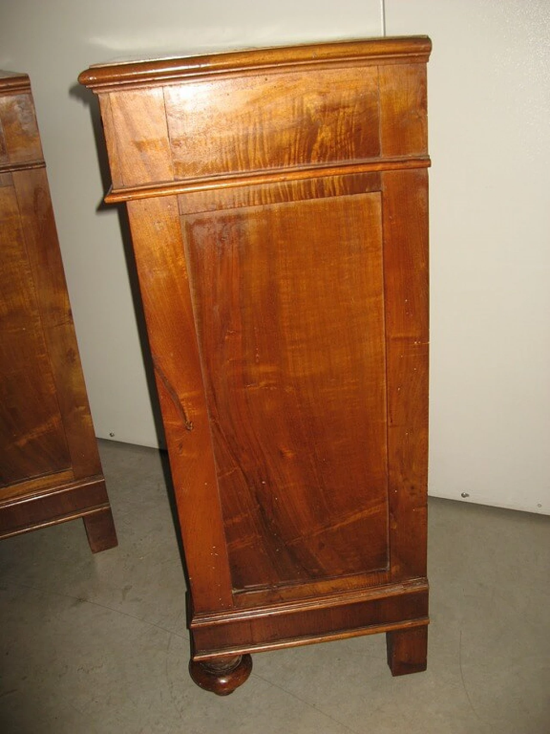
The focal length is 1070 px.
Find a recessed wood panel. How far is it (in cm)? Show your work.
Pixel: (294, 384)
Edges: (283, 205), (307, 578)
Apparent span = √((307 - 283)² + (578 - 205)²) = 374 px
Actual span ≈ 53.0 cm
Depth = focal length · actual span / apparent span = 1070 · 53.0 / 374 = 151.6 cm
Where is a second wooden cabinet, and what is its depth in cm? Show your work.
Pixel: (287, 333)
Edges: (261, 50), (314, 641)
Apparent span = √((314 - 261)² + (641 - 50)²) = 593 px
Actual span ≈ 82.3 cm
Depth = focal length · actual span / apparent span = 1070 · 82.3 / 593 = 148.5 cm
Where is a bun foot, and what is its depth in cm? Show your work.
Pixel: (221, 673)
Edges: (191, 677), (252, 668)
Apparent span = √((252 - 191)² + (677 - 668)²) = 62 px
Actual span ≈ 9.8 cm
Depth = focal length · actual span / apparent span = 1070 · 9.8 / 62 = 169.1 cm
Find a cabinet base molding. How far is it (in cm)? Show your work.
Pixel: (310, 621)
Edges: (194, 638), (427, 603)
Apparent span = √((427 - 194)² + (638 - 603)²) = 236 px
Actual span ≈ 37.1 cm
Depth = focal length · actual span / apparent span = 1070 · 37.1 / 236 = 168.2 cm
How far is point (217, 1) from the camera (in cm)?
193.5
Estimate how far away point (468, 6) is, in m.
1.772
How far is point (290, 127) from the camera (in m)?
1.396
